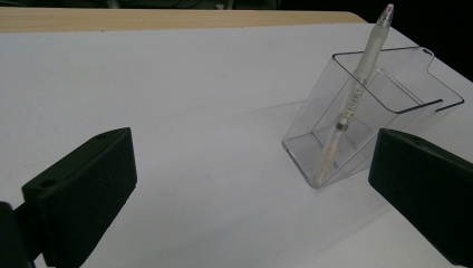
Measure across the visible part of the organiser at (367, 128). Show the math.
Actual size ≈ 16.2 cm
Edge pixels: (289, 153), (429, 51)
Size in the image = sqrt((429 - 289)^2 + (153 - 51)^2) = 173 px
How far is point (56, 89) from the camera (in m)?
0.222
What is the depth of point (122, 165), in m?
0.076
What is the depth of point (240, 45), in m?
0.346
